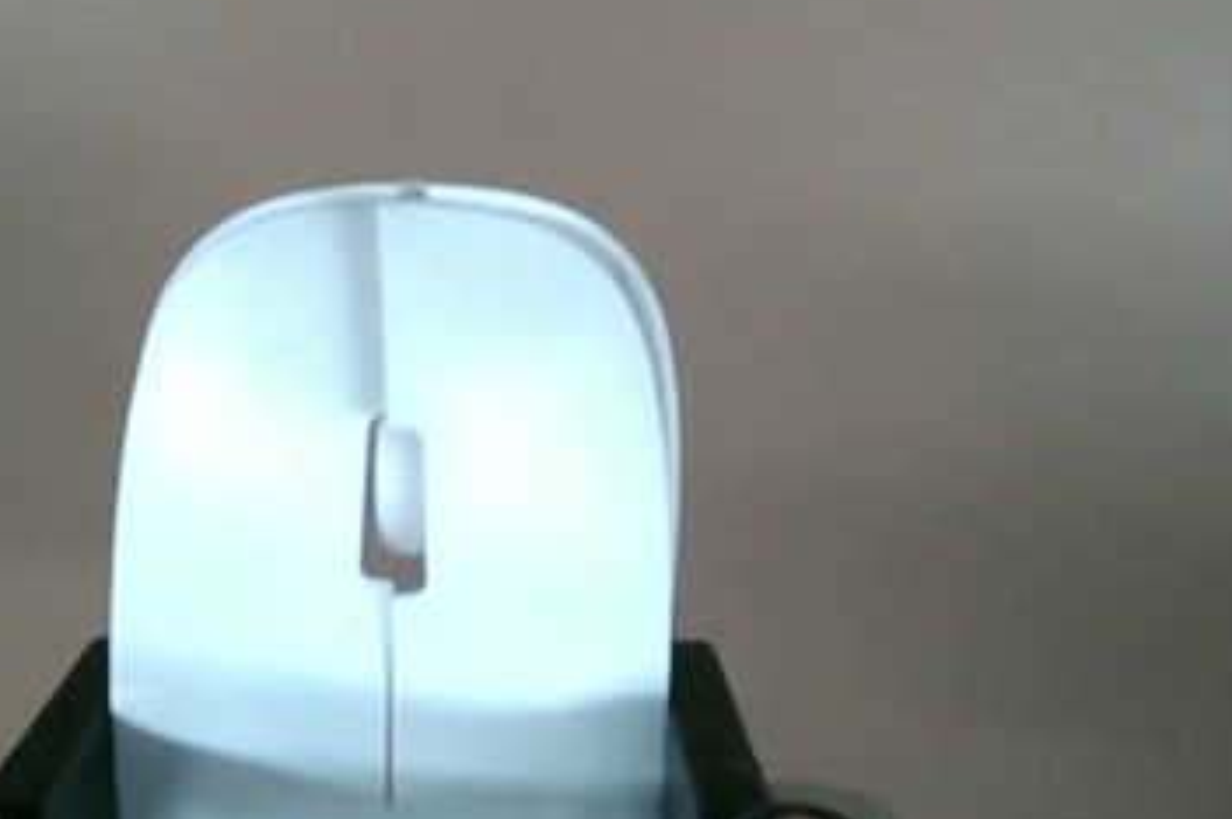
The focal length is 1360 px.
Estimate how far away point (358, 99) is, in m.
0.358
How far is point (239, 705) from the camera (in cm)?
13.5
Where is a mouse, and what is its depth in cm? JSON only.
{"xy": [390, 600], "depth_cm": 13.4}
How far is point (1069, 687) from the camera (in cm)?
36.7
